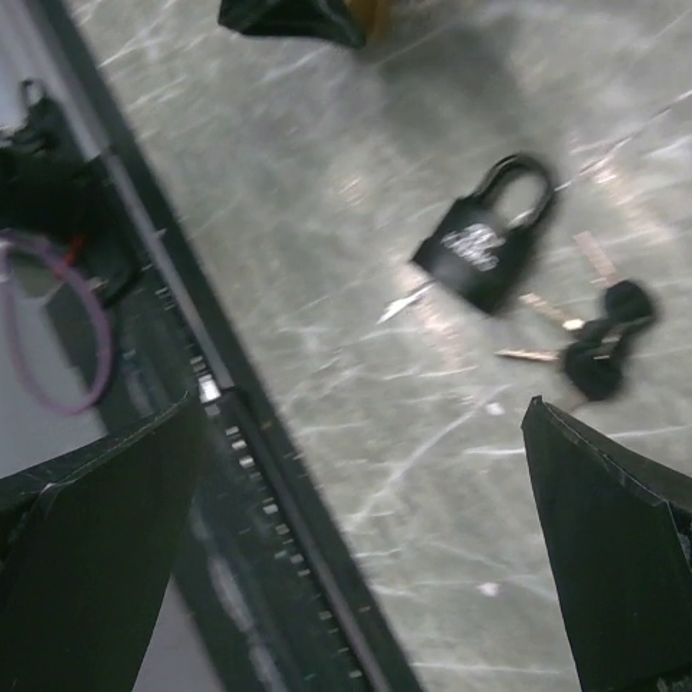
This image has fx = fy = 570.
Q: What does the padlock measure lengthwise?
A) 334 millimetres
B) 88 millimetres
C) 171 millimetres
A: B
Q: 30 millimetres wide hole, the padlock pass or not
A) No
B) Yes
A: A
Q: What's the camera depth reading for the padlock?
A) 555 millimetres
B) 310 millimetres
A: B
